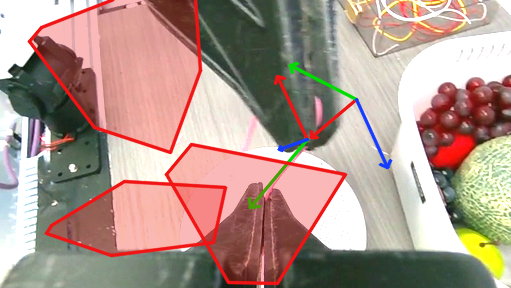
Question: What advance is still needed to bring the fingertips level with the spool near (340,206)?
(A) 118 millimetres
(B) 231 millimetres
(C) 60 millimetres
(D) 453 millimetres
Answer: (A)

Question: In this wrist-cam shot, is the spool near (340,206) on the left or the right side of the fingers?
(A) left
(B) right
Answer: (B)

